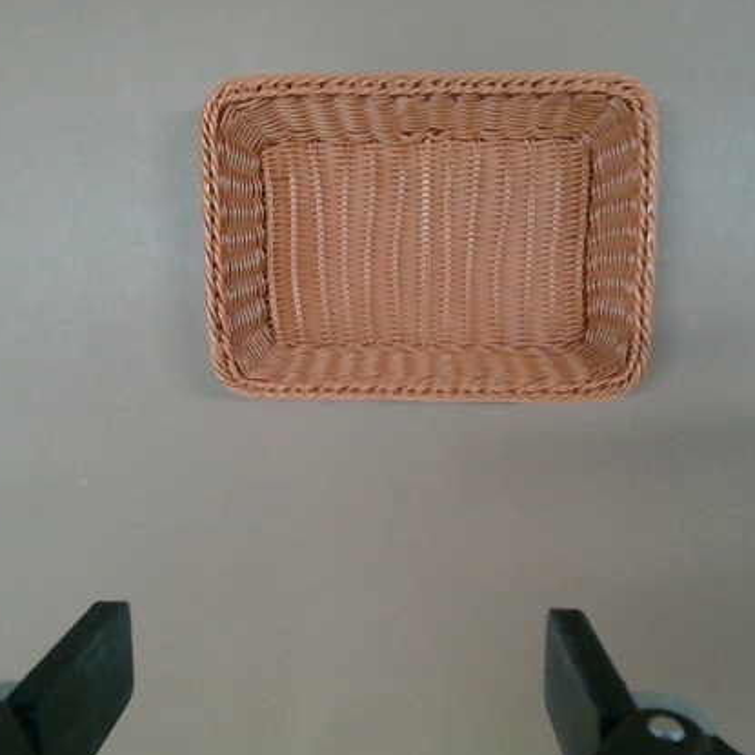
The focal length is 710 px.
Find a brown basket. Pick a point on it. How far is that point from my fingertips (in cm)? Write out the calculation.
Where the fingertips would meet: at (339, 647), depth ≈ 16.4 cm
Brown basket: at (424, 237), depth ≈ 59.9 cm
Forward = object depth − fingertip depth = 59.9 − 16.4 = 43.5 cm
Right of the fingertips ≈ 4.5 cm
Down from the fingertips ≈ -18.4 cm
Straight-line distance = √(forward² + right² + down²) = √(43.5² + 4.5² + (-18.4)²) = 47.4 cm
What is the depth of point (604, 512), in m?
0.633
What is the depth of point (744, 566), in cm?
63.5
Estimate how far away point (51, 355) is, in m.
0.631
